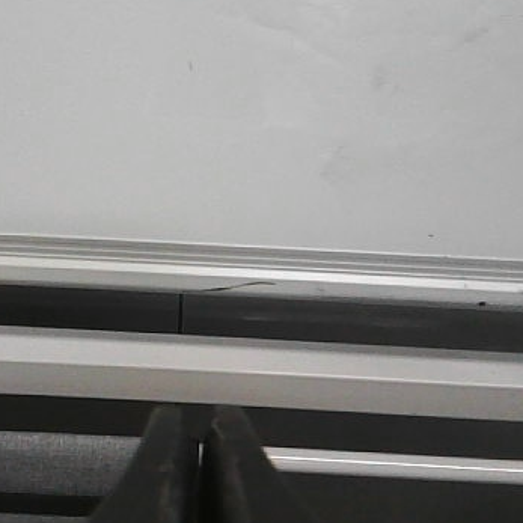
Operator: How far are the fingers' ends from the whiteboard @ (199, 68), in centimeters? Digits only.
Robot: 13.2
